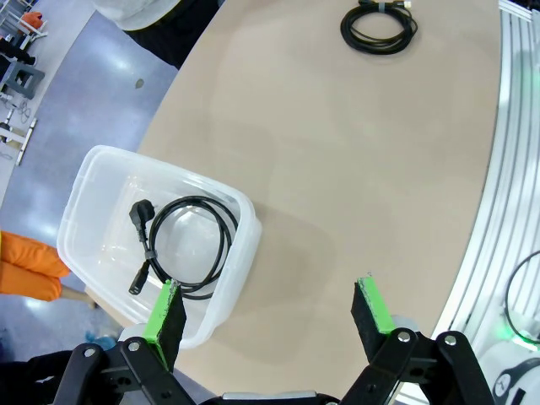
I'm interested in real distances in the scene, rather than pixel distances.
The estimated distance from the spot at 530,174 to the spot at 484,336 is 34 cm.
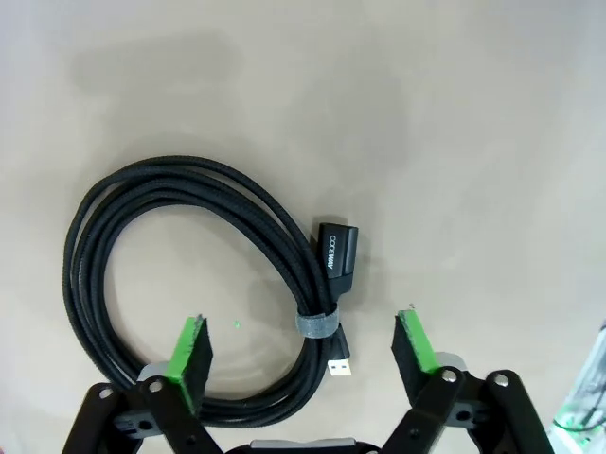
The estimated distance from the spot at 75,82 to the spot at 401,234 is 18 cm.
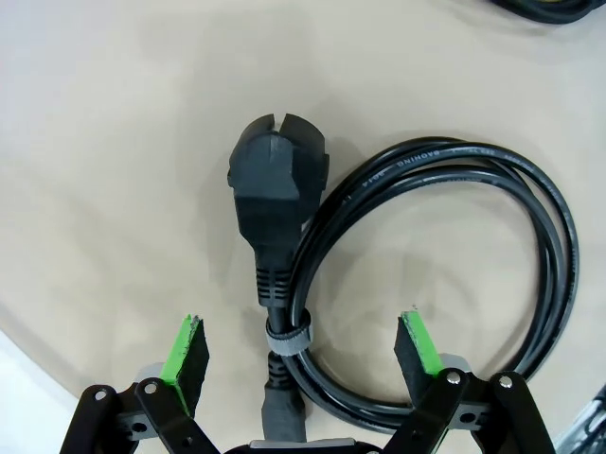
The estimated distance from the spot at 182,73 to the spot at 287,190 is 9 cm.
